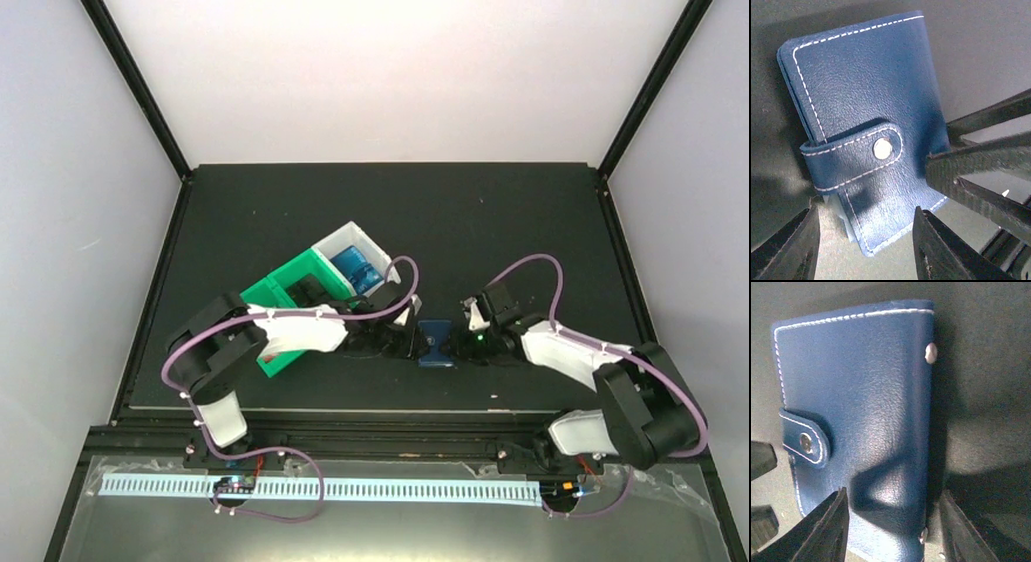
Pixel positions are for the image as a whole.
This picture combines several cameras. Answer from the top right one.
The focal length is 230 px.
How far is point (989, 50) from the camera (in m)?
0.173
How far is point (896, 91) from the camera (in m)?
0.104
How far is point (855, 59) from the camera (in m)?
0.092
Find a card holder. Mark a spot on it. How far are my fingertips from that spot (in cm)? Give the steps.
Where the fingertips would meet: pixel (866, 220), depth ≈ 9.6 cm
Card holder: pixel (865, 87), depth ≈ 9.5 cm
Forward = object depth − fingertip depth = 9.5 − 9.6 = -0.1 cm
Right of the fingertips ≈ -0.1 cm
Down from the fingertips ≈ -5.6 cm
Total distance = √(forward² + right² + down²) = √((-0.1)² + (-0.1)² + (-5.6)²) = 5.6 cm
